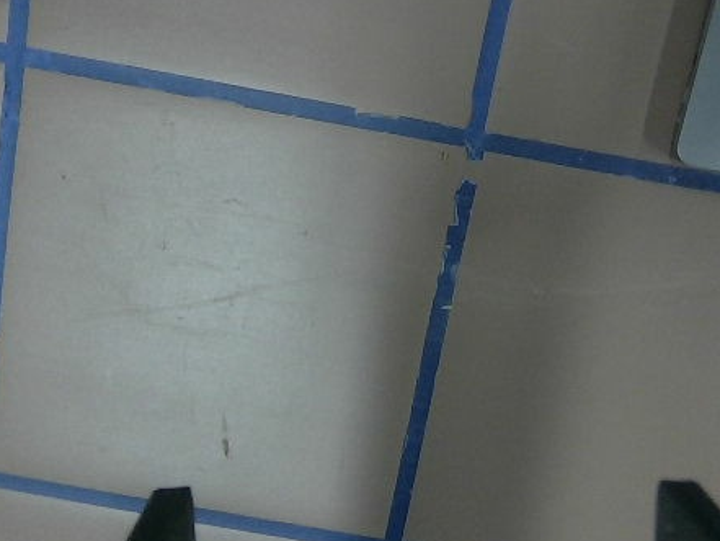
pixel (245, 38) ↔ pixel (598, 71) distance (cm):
17.9
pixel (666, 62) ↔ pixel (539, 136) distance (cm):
7.2
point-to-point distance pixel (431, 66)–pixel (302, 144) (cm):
7.7
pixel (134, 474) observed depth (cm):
43.9
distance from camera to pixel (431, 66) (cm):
37.9
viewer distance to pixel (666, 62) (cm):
37.6
